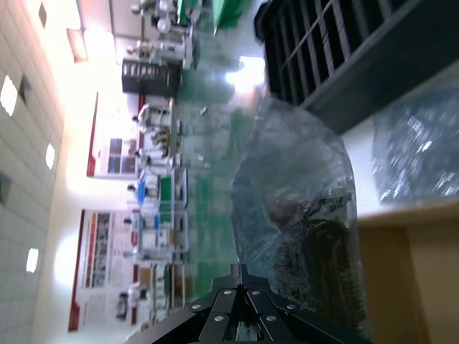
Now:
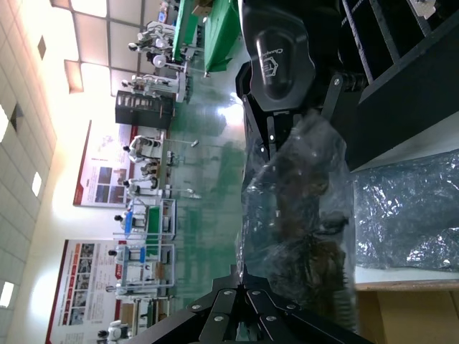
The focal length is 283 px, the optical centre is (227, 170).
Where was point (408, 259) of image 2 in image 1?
[445, 191]
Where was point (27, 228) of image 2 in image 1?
[45, 199]
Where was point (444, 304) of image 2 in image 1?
out of view
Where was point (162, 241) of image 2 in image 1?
[175, 209]
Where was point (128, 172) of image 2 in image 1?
[138, 142]
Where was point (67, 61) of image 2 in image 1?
[69, 30]
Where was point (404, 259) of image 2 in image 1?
[440, 193]
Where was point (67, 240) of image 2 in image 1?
[83, 210]
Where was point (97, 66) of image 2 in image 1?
[101, 33]
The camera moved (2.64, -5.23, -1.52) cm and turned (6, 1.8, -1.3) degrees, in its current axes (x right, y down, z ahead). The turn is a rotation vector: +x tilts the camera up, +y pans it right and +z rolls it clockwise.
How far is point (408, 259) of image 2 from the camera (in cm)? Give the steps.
In image 1: (445, 191)
Lens distortion: small
Without the rotation = (445, 191) rotated by (-6, -1.8, 1.3) degrees = (433, 225)
Parallax in y = 225 - 259 = -34 px
Pixels from centre = 225 - 170 = 55 px
Depth = (focal length × move down - pixels from centre × move ahead) / parallax = (283 × (-5.23) - 55 × (-1.52)) / (-34) = (-1480.09 - (-83.6)) / (-34) = -1396.49 / (-34) = 41.1 cm
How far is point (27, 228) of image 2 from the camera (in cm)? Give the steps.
In image 1: (45, 199)
Lens distortion: small
Without the rotation = (45, 199) rotated by (-6, -1.8, 1.3) degrees = (28, 226)
Parallax in y = 226 - 228 = -2 px, too small to triangulate
Depth ≈ 587.4 cm
